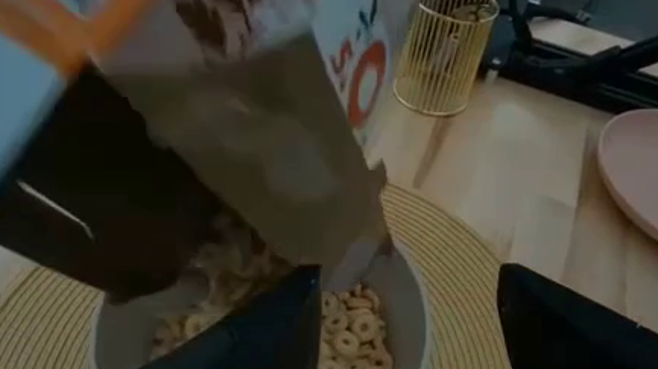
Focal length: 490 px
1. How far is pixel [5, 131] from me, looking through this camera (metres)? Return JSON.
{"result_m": 0.105}
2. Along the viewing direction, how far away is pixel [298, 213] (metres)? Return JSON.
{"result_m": 0.171}
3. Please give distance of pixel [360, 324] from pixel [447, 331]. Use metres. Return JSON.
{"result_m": 0.084}
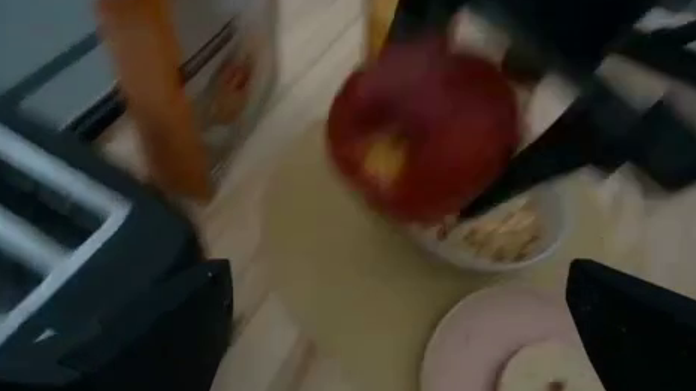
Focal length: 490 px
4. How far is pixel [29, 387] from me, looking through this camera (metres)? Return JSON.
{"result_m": 0.055}
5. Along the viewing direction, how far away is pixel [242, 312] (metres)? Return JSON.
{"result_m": 0.424}
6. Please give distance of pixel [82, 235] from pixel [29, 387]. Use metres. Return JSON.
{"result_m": 0.254}
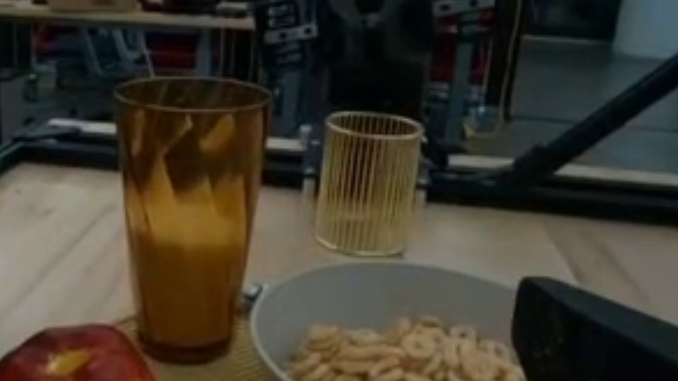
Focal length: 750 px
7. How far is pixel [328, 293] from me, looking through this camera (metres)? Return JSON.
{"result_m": 0.438}
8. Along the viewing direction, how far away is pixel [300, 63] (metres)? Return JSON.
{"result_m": 0.614}
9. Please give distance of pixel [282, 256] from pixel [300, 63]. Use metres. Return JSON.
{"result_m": 0.157}
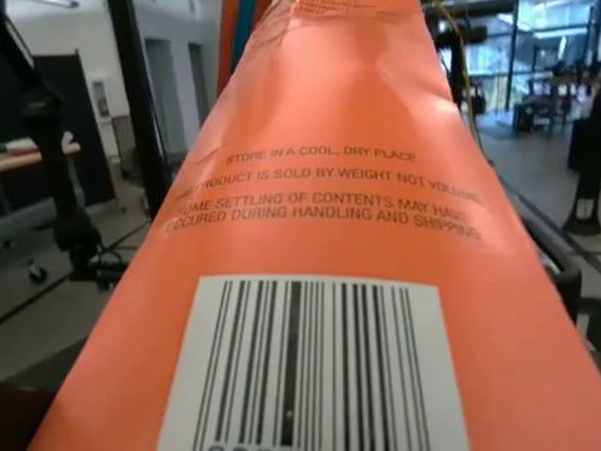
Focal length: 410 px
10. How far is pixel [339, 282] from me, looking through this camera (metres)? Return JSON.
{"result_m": 0.059}
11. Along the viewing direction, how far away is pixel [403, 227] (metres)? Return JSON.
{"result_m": 0.066}
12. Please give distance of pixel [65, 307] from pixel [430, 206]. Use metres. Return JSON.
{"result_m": 3.084}
